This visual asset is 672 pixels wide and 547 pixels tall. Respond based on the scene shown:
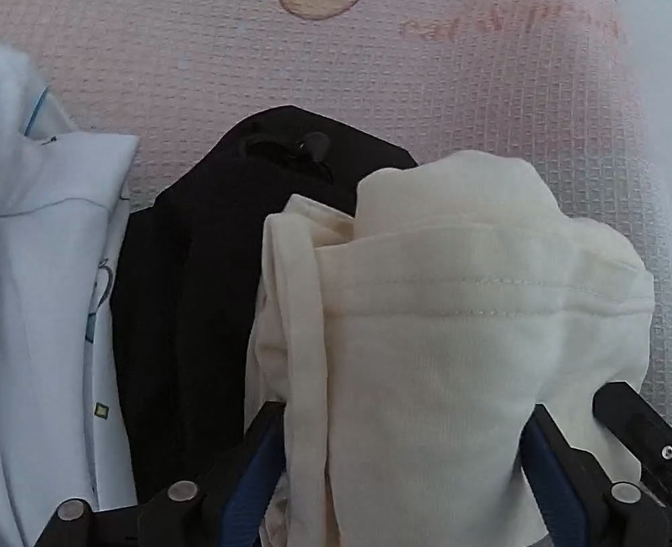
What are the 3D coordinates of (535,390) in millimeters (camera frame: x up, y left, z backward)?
(-29, -50, -92)

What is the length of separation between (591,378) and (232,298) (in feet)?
0.384

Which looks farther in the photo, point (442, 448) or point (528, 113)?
point (528, 113)

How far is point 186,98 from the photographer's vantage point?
0.211 m

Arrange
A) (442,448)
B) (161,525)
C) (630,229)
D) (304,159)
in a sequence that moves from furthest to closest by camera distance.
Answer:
(630,229) > (304,159) > (442,448) > (161,525)

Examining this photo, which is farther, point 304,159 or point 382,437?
point 304,159

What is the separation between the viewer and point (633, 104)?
8.70 inches

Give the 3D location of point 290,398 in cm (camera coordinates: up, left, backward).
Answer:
(-2.9, 1.1, -9.5)

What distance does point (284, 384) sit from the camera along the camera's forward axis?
10.0 centimetres

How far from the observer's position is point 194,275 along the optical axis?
0.122 meters

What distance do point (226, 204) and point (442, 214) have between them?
2.78 inches

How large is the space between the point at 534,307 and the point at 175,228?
11.5cm

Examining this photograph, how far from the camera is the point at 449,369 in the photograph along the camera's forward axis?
0.086 metres

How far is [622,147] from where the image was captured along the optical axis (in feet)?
0.732

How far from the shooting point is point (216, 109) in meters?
0.220

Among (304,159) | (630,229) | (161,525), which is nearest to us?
(161,525)

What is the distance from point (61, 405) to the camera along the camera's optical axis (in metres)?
0.101

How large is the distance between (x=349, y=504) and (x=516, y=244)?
0.075 m

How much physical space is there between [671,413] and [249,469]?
0.896ft

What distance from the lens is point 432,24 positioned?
26.9 cm

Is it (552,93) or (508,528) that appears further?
(552,93)

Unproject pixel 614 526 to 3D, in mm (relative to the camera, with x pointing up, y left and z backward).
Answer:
(-46, -48, -51)

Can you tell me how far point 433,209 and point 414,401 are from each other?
0.147 feet
